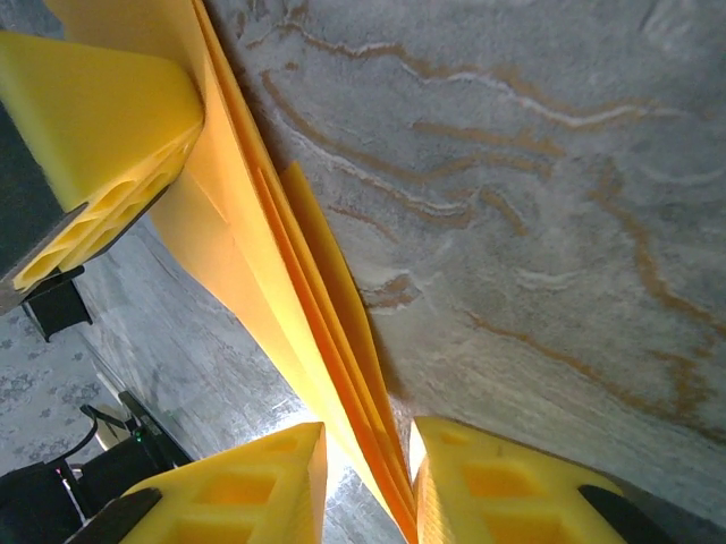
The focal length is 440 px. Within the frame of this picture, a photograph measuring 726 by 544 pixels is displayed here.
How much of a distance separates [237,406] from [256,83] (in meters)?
0.147

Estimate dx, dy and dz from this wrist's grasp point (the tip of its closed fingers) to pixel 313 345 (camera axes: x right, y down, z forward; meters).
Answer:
(-0.013, -0.018, 0.013)

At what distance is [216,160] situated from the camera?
11.1 cm

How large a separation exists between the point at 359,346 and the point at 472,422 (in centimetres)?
2.9

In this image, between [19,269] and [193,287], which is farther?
[193,287]

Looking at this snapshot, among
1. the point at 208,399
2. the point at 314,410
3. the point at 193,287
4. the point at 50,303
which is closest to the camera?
the point at 314,410

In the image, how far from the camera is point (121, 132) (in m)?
0.089

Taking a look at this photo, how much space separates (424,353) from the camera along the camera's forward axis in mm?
87

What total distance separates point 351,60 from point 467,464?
0.068 meters

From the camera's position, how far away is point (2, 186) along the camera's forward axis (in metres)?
0.080

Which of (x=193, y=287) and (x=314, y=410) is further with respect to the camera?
(x=193, y=287)

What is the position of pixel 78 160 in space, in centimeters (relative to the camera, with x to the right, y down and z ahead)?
(-5.3, -2.1, 8.2)

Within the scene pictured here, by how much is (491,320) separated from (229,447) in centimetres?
21.1

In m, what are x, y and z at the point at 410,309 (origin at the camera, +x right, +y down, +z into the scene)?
(0.009, 0.007, 0.085)

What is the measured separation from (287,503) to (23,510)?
0.403m

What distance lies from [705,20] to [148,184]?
0.370 feet

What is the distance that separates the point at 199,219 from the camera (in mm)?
139

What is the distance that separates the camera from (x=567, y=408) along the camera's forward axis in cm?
6.7

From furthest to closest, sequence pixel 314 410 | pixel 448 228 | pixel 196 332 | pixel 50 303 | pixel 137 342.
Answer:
pixel 50 303, pixel 137 342, pixel 196 332, pixel 314 410, pixel 448 228

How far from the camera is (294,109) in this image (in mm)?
86

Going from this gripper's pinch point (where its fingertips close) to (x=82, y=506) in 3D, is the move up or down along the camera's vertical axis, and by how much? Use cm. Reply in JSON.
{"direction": "down", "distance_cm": 16.1}

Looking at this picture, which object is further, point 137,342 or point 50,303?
point 50,303

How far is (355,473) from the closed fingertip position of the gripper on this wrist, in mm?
47

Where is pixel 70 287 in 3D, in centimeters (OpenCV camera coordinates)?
(-29.3, 1.5, 43.9)

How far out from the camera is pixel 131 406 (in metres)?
0.458

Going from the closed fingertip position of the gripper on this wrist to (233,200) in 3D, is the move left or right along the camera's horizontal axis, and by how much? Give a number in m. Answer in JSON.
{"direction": "left", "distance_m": 0.035}

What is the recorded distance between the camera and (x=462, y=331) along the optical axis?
77 millimetres
